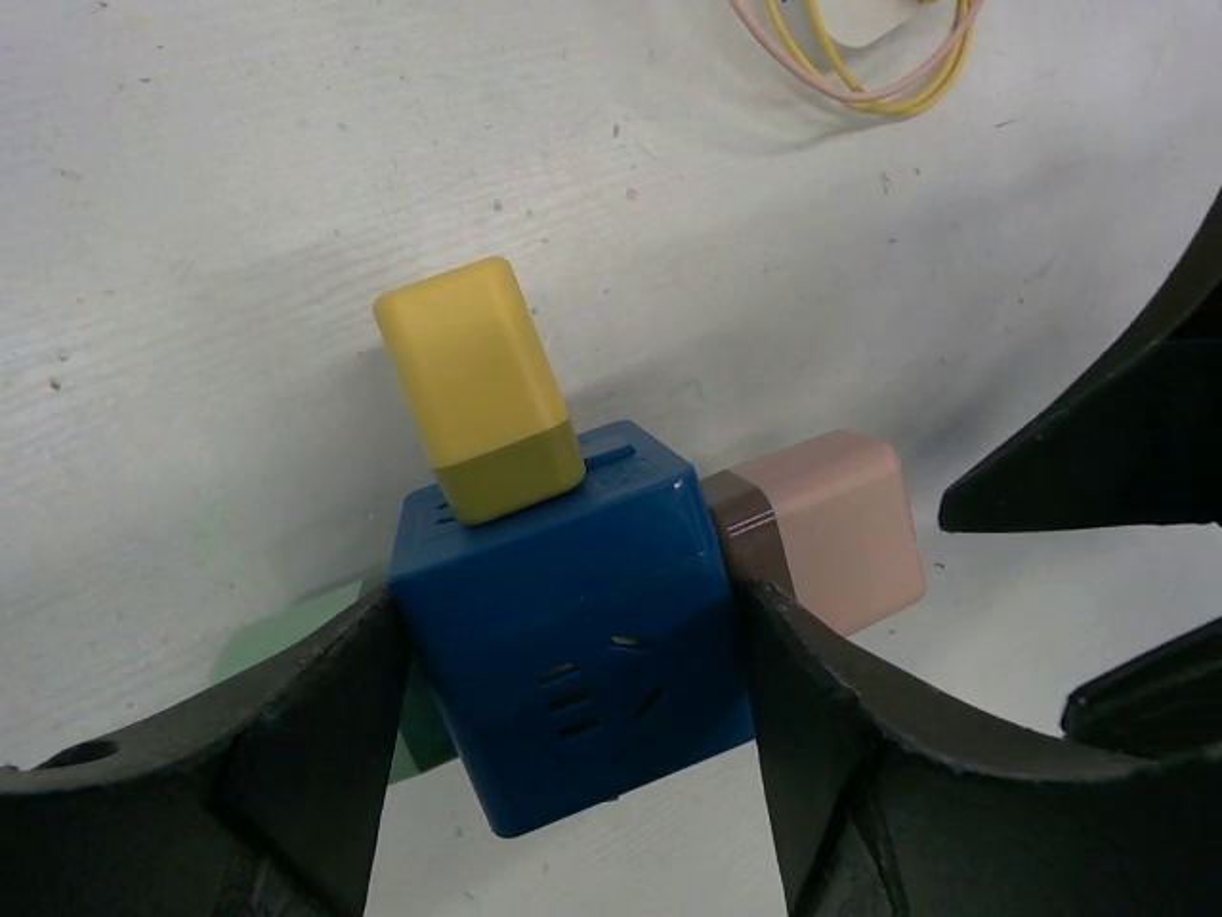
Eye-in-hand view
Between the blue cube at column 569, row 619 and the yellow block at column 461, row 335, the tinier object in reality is the yellow block.
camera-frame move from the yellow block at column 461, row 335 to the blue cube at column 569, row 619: 1.8 centimetres to the right, 4.9 centimetres down and 0.5 centimetres forward
